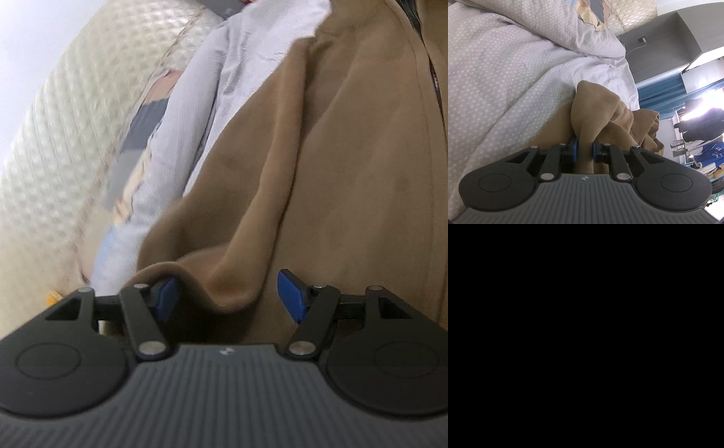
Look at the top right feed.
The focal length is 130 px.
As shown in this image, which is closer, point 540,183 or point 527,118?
point 540,183

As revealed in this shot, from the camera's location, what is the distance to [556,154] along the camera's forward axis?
0.09 meters

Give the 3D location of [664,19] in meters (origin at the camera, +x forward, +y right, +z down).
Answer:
(0.902, 0.792, -0.902)

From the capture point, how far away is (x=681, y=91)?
71.88 inches

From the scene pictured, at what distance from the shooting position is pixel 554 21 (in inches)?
7.60

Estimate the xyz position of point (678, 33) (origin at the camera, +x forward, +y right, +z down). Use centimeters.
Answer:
(103.3, 105.9, -87.2)

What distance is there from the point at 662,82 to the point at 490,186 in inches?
95.88

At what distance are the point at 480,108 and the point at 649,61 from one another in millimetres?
1578

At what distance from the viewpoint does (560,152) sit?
9.2 cm

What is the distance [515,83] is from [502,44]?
0.06 metres

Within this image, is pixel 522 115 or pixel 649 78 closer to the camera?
pixel 522 115

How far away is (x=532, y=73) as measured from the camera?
6.81 inches

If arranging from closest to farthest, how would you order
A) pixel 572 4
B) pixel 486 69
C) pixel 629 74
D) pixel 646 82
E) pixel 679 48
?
pixel 486 69 < pixel 572 4 < pixel 629 74 < pixel 679 48 < pixel 646 82

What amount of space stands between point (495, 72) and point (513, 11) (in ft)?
0.34

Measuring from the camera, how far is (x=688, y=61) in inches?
42.61

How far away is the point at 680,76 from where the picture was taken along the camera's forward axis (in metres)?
1.80

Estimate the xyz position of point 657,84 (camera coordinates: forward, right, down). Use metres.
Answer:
(2.029, 1.250, -0.423)

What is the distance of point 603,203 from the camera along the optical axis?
1.68 inches

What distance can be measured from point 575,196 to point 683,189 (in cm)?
5.3

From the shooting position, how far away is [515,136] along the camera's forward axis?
122mm

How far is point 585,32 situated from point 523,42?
6.27 inches

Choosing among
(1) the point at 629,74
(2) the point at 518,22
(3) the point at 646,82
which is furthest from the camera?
(3) the point at 646,82

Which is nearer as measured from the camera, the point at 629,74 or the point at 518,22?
the point at 518,22
